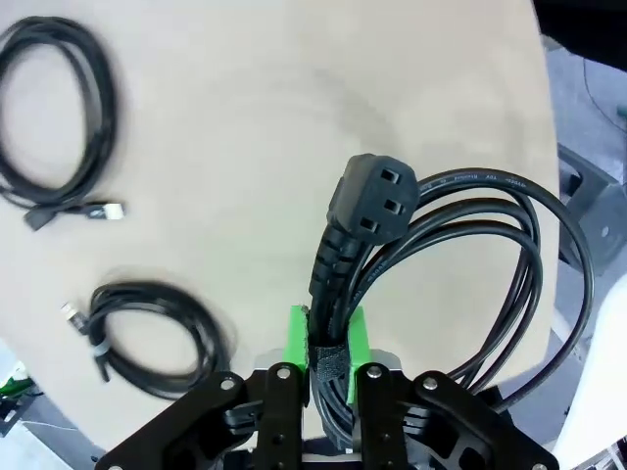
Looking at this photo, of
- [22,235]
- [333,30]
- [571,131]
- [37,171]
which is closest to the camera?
[333,30]

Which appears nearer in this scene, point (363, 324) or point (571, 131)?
point (363, 324)

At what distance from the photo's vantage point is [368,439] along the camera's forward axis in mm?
77

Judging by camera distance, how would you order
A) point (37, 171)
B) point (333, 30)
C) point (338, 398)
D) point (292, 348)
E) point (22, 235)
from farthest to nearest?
1. point (22, 235)
2. point (37, 171)
3. point (333, 30)
4. point (338, 398)
5. point (292, 348)

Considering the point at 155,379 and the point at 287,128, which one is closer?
the point at 287,128

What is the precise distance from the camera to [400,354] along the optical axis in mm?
304

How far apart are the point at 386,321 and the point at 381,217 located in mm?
192

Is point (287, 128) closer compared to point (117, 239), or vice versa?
point (287, 128)

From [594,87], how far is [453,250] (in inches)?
51.87

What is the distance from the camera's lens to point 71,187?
0.208 m

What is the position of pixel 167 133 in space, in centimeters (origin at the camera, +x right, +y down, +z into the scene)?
(-9.7, -7.2, 21.2)

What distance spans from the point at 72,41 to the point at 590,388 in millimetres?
717

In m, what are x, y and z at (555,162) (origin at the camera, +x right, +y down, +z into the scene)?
(0.188, -0.063, 0.226)

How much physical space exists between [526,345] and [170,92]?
38.8 cm

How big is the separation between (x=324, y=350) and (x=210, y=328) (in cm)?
15.8

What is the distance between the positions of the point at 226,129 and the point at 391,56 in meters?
0.113

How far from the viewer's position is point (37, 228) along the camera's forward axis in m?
0.224

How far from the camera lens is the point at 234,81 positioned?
199mm

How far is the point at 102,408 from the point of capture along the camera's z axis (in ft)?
1.115

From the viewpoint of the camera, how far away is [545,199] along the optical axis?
13.7 centimetres

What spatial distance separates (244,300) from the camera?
0.271 meters

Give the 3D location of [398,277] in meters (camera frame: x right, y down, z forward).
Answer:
(0.064, 0.027, 0.266)

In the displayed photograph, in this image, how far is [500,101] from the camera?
8.12 inches
